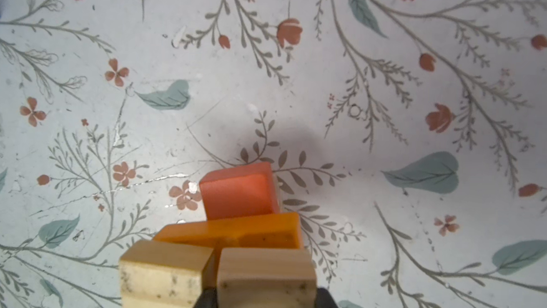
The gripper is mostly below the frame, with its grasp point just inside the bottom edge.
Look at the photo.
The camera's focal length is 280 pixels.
Advance the TCP 1.9 centimeters along its approach direction: would it remain short of the red-orange block seen at 240,189?
yes
State the distance between the gripper fingertips and the orange block seen at 236,233. Measure in centimetres. Digits only.
2.4
In the image from the wrist camera, what shift lines the gripper up on the tan block seen at 162,287 (centimetres)?
3.3 left, 0.7 up
What's the horizontal offset of the red-orange block seen at 240,189 from the tool tip in this view (centimetres)?
0.9 left
Depth reading at the tan block seen at 162,287 (centimetres)? Digits only.
9.2
